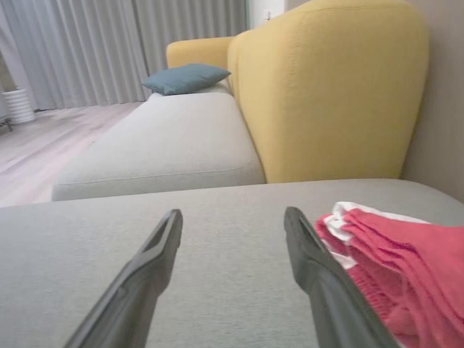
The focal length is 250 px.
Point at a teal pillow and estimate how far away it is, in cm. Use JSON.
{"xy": [177, 81], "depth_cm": 157.2}
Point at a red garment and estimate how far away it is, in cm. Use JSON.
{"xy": [463, 305], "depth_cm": 13.4}
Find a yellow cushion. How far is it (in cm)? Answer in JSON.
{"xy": [333, 60], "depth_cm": 45.6}
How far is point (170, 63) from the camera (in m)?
2.612
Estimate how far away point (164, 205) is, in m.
0.421
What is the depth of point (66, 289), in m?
0.271
